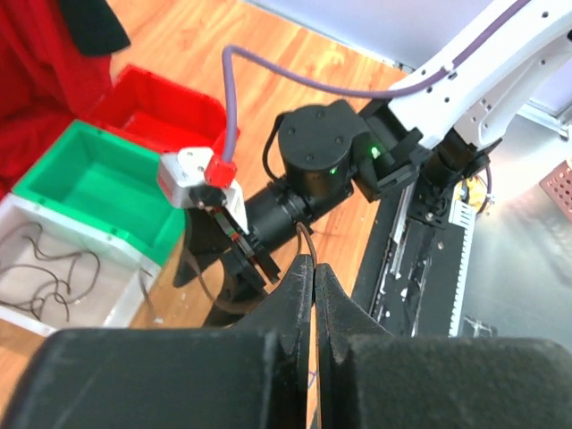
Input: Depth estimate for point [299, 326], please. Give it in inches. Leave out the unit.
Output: 3.2
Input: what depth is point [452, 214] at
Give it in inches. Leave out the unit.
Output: 25.2
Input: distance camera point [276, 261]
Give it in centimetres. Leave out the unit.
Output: 55.5
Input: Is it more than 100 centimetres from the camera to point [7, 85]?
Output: No
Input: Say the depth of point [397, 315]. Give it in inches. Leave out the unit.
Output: 21.5
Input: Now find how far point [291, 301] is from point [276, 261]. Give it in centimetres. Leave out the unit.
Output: 46.0
